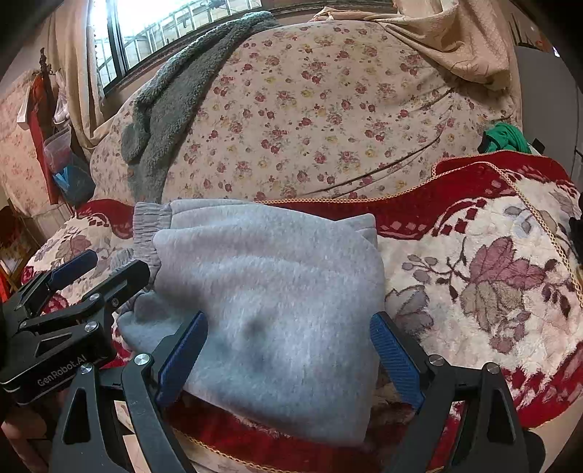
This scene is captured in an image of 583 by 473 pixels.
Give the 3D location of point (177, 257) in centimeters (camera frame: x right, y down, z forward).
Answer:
(-10.0, 0.6, 18.4)

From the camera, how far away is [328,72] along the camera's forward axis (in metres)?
0.417

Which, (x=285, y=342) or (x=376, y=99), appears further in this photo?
(x=376, y=99)

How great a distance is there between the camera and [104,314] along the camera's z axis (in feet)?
0.258

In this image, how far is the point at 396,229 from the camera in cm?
41.2

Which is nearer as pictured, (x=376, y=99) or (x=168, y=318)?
(x=168, y=318)

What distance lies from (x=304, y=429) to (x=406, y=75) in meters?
0.674

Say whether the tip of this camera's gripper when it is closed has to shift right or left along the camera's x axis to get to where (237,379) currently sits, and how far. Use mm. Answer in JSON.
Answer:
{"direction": "left", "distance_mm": 35}

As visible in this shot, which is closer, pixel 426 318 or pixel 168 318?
pixel 168 318

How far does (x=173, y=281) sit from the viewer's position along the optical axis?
0.182 metres

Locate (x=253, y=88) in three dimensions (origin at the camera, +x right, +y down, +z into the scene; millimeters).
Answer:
(-89, -425, 466)

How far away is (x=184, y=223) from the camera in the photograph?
213mm

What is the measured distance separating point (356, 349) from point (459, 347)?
17.8 cm

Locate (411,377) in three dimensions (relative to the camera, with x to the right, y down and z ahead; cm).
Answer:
(4.7, 4.8, 6.6)

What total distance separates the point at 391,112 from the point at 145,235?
57.6 centimetres

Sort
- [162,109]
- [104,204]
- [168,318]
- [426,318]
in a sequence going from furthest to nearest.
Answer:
[104,204], [162,109], [426,318], [168,318]

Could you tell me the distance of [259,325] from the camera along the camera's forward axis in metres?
0.160

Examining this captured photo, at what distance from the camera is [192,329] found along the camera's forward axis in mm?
95

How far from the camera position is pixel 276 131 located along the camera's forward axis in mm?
495

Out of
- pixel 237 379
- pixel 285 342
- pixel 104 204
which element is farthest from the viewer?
pixel 104 204

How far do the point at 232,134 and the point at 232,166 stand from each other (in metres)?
0.091

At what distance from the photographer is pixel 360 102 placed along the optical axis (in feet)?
1.456

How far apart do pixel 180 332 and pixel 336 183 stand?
1.517 feet

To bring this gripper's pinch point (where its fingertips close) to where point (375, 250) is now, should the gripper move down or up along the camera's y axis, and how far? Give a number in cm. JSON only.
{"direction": "up", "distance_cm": 3.6}

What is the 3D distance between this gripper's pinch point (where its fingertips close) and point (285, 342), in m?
0.036

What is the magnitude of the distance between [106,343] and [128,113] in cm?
90.5

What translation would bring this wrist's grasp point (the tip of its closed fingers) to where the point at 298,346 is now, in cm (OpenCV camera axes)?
(0.6, 3.1, 1.8)
